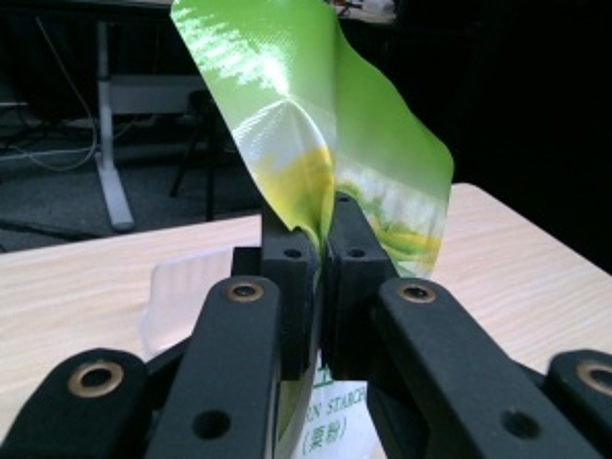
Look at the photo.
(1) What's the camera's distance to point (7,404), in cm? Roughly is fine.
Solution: 31
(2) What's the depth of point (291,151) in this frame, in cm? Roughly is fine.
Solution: 10
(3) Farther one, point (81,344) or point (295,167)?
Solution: point (81,344)
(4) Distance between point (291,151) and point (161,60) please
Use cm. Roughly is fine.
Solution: 194
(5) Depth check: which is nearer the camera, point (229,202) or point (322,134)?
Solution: point (322,134)
